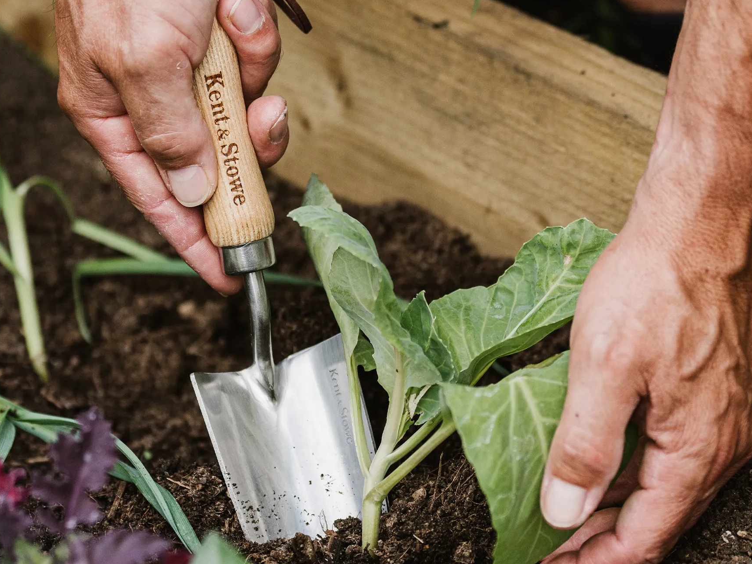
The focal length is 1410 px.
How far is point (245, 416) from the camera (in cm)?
69.8
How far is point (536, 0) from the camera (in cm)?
102.9
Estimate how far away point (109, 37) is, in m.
0.664
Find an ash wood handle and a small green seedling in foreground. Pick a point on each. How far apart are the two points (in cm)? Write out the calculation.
Ash wood handle: pixel (231, 149), depth ~ 68.1 cm
Small green seedling in foreground: pixel (456, 364), depth ~ 64.0 cm
Gap in the image plane ~ 14.6 cm
Depth gap = 68.1 - 64.0 = 4.1 cm
Straight-line distance = sqrt(gap in the image plane**2 + depth gap**2) = sqrt(14.6**2 + 4.1**2) = 15.2 cm
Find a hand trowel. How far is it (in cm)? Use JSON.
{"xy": [287, 396], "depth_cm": 70.9}
